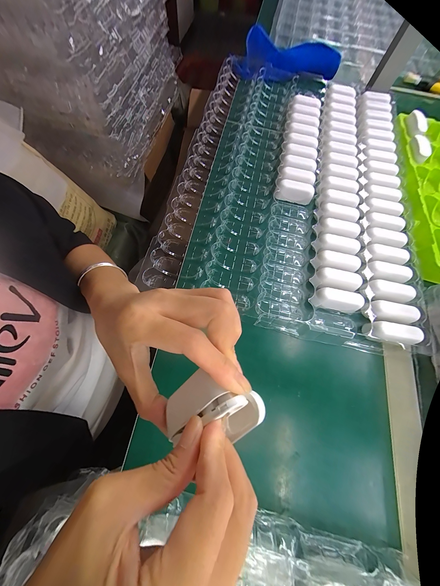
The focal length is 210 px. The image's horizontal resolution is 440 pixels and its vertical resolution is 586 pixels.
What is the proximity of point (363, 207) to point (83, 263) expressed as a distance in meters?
0.430

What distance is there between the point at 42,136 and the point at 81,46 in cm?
40.3

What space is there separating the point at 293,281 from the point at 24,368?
325mm

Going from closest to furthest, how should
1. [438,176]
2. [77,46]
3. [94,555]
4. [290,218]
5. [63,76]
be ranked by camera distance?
[94,555]
[290,218]
[438,176]
[77,46]
[63,76]

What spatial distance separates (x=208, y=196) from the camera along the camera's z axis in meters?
0.350

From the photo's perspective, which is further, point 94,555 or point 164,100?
point 164,100

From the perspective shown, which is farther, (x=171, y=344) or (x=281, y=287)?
(x=281, y=287)

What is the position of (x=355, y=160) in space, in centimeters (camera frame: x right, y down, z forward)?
(24.5, -24.1, 37.4)

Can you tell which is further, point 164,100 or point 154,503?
point 164,100

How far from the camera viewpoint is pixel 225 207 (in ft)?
1.077

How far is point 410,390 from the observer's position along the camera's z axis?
271 mm

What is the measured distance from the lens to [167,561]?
7.5 centimetres

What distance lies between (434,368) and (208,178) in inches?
17.49

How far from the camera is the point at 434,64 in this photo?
493mm

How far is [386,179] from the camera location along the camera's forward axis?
0.362 meters

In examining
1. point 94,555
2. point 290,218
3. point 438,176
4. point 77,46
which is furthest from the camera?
point 77,46

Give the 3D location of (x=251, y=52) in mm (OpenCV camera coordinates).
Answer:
(77, -585, 501)

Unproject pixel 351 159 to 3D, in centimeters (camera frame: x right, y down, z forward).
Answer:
(23.7, -24.1, 37.3)

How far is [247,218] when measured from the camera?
34.3 cm

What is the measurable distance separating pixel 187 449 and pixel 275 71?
703 millimetres

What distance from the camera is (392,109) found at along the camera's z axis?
1.403ft

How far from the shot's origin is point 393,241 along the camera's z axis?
0.317m

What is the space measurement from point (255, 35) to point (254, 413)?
0.811 metres
